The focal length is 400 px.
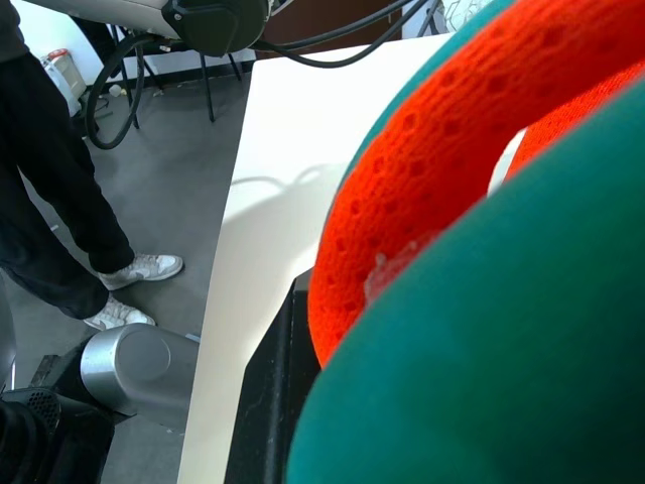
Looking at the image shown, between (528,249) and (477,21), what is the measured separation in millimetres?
31

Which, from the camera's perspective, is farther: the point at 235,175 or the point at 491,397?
the point at 235,175

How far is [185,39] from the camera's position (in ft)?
0.894

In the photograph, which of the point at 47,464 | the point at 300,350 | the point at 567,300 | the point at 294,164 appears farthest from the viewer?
the point at 294,164

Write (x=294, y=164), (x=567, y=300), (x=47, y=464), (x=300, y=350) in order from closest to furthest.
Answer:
(x=567, y=300), (x=300, y=350), (x=47, y=464), (x=294, y=164)

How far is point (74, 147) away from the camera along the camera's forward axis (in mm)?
992

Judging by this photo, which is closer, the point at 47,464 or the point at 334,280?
the point at 334,280

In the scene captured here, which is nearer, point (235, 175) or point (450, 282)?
point (450, 282)

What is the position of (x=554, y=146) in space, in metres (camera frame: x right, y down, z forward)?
(0.030, -0.012, 0.049)

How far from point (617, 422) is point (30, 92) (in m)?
1.114

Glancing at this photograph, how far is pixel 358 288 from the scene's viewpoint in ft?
0.210

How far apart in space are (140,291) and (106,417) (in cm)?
93.3

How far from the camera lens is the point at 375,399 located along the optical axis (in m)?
0.053

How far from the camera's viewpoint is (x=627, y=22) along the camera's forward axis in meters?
0.045

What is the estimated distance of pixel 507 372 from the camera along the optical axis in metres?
0.050

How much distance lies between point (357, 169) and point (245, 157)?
40.9 centimetres

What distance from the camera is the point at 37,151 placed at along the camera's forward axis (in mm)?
913

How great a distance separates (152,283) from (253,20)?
3.582 feet

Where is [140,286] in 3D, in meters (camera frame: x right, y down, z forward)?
(-0.544, 0.140, 1.214)

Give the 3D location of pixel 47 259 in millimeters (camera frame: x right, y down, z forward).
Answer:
(-650, 44, 945)

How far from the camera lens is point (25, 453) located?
0.826 feet

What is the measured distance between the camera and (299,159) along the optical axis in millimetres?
435

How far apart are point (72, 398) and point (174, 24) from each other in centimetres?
30.0
